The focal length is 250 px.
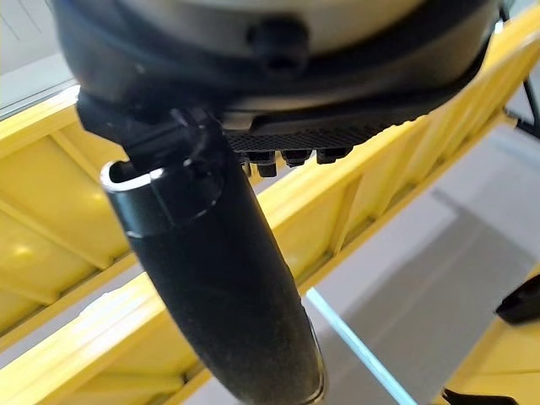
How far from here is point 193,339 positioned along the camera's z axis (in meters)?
0.068

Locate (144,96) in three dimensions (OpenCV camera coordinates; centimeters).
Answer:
(-2.6, -2.4, 5.3)

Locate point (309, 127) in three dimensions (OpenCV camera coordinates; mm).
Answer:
(10, -21, 64)

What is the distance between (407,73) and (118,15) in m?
0.054

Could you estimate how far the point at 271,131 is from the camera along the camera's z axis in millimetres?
65

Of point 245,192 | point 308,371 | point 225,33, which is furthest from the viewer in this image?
point 308,371

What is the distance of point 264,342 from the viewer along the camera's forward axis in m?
0.072

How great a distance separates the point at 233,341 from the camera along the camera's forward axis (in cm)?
6.8

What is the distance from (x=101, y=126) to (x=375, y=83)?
6.0cm

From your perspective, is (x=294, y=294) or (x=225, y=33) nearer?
(x=225, y=33)

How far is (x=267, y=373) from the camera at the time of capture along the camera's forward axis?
78 mm

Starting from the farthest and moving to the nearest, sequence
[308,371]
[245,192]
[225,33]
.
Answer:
1. [308,371]
2. [245,192]
3. [225,33]

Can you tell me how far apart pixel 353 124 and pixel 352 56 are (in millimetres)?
17

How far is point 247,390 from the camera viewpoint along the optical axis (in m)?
0.081

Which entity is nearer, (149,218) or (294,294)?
(149,218)

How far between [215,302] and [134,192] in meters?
0.032

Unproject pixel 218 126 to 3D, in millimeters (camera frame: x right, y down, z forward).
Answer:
(-12, -19, 57)

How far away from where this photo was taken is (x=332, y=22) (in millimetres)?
42

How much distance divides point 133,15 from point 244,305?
6.2cm

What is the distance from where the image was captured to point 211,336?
67 millimetres

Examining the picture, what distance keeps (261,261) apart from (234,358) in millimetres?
30

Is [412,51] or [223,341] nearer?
[412,51]

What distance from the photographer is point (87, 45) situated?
44mm
